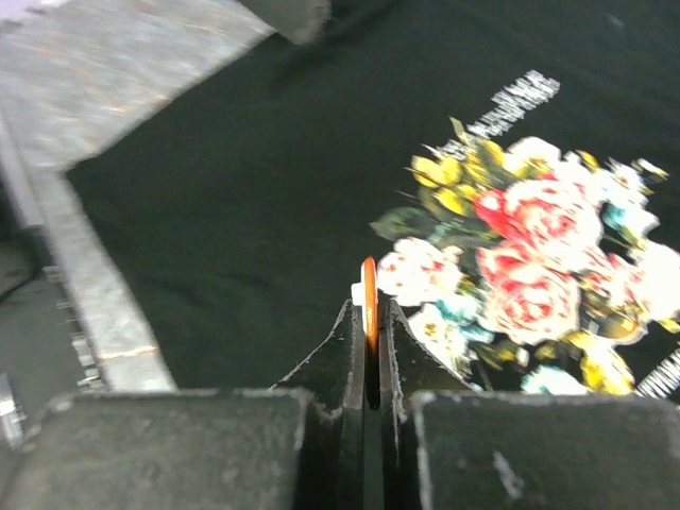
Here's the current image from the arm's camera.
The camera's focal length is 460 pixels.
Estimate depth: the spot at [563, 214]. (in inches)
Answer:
12.4in
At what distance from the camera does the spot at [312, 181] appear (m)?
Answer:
0.371m
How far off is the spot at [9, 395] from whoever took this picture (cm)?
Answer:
35.4cm
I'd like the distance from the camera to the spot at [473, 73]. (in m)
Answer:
0.380m
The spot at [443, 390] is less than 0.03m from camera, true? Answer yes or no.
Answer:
No
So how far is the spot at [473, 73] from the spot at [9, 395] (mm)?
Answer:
437mm
